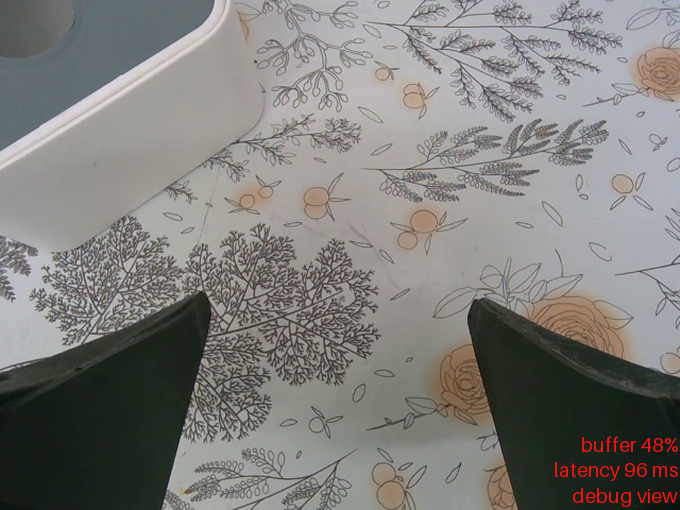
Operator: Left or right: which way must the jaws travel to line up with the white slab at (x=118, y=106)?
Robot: left
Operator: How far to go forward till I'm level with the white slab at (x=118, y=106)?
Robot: 1.6 inches
